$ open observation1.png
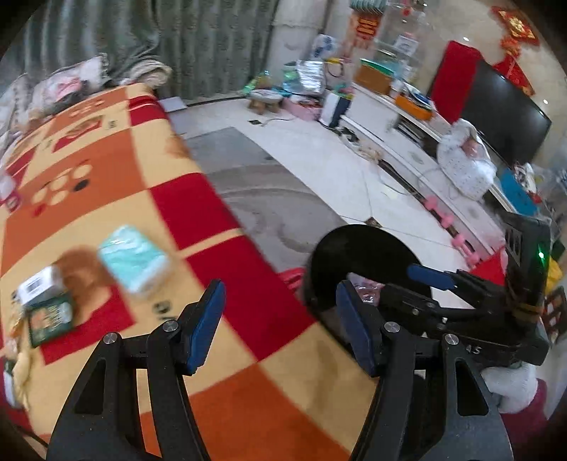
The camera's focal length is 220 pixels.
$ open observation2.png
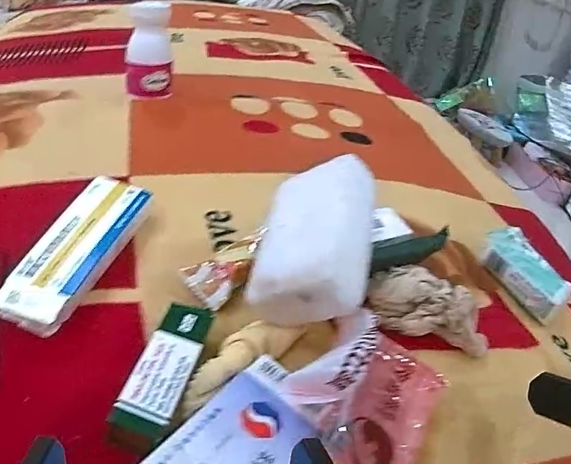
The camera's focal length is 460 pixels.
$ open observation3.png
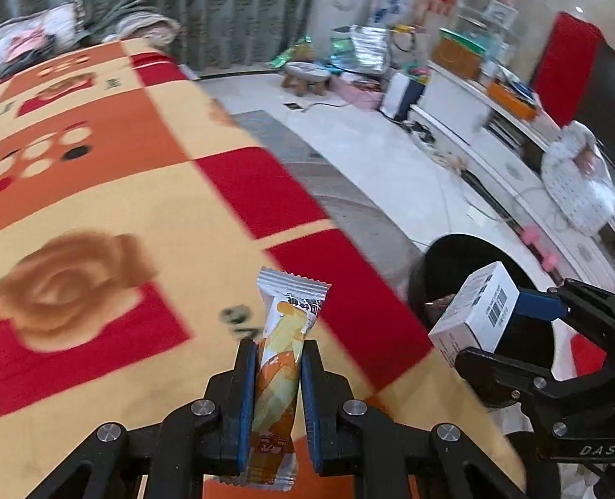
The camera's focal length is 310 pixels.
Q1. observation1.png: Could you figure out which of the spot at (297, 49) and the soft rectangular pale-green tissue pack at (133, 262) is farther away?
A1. the spot at (297, 49)

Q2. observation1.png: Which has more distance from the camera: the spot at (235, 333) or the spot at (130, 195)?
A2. the spot at (130, 195)

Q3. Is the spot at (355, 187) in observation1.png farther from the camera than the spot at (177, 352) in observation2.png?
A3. yes

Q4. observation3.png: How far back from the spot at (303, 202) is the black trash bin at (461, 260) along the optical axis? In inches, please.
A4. 2.7 inches

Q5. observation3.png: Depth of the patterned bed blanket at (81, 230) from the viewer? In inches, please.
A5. 8.2 inches

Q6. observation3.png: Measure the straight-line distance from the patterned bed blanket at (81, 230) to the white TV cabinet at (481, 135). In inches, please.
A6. 66.3 inches

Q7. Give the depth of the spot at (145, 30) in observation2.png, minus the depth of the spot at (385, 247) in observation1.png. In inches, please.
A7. 3.5 inches

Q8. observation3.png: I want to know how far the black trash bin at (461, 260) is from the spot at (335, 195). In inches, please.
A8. 30.6 inches

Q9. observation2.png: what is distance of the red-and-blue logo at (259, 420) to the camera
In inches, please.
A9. 7.2 inches

